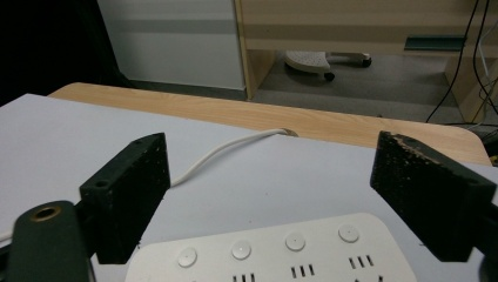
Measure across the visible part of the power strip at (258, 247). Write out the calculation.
Actual size ≈ 19.5 cm
Edge pixels: (145, 247), (397, 247)
Size in pixels = 397 − 145 = 252 px
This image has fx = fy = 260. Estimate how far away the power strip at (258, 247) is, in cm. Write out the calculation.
Depth = focal length × actual size / size in pixels = 260 × 19.5 / 252 = 20.1 cm
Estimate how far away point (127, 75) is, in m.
1.729
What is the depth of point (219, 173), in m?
0.309
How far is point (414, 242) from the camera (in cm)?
21.9
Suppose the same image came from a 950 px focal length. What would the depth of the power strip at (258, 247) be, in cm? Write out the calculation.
Depth = focal length × actual size / size in pixels = 950 × 19.5 / 252 = 73.5 cm
